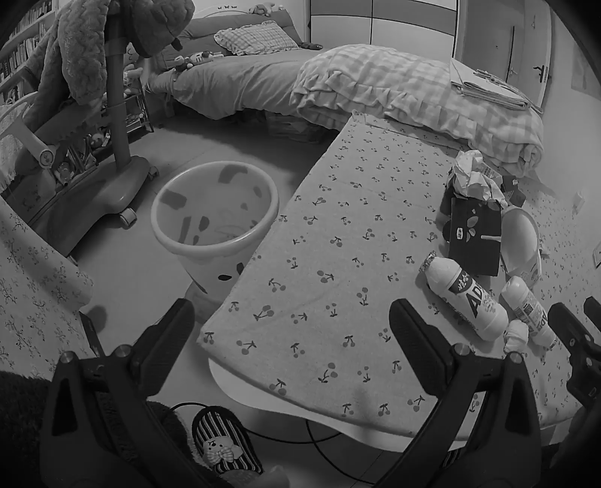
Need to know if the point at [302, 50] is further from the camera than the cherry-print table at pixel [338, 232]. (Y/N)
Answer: Y.
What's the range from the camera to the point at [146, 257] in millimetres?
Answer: 617 mm or so.
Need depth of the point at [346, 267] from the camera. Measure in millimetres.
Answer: Maybe 226 mm.
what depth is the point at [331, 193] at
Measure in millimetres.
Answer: It's 302 mm away.
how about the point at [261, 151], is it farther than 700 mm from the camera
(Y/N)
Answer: Y.
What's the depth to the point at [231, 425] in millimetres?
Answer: I'd say 316 mm.
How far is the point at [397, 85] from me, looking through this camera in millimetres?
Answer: The point at [397, 85] sits about 425 mm away.
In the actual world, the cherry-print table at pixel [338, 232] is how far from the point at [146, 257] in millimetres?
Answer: About 624 mm apart.
